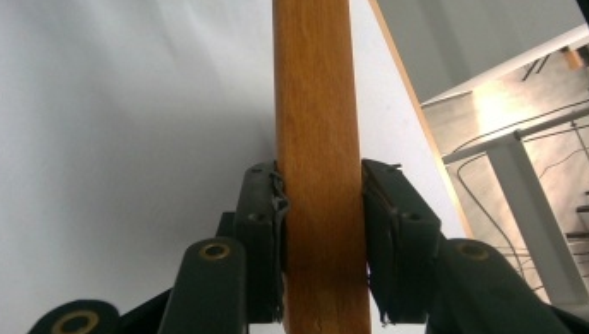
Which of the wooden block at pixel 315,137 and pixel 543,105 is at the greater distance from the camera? Pixel 543,105
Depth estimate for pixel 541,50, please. 1.50m
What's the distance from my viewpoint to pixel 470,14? 1.56m
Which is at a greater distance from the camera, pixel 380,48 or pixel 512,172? Pixel 512,172
